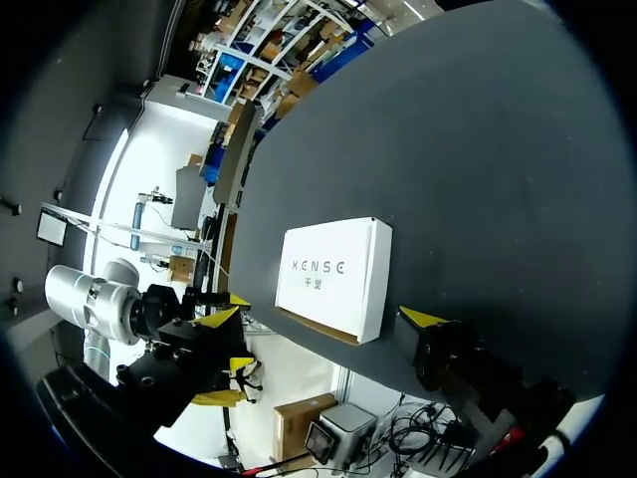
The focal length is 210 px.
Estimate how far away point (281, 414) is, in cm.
84.0
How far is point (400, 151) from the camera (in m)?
0.26
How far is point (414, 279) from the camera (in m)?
0.21
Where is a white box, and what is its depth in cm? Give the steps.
Pixel: (334, 263)
Edges: (326, 332), (340, 221)
Size in pixels = sqrt((340 - 326)^2 + (332 - 221)^2) = 112 px
Actual size ≈ 14.5 cm
Distance from the camera = focal length * actual size / size in pixels = 210 * 14.5 / 112 = 27.2 cm
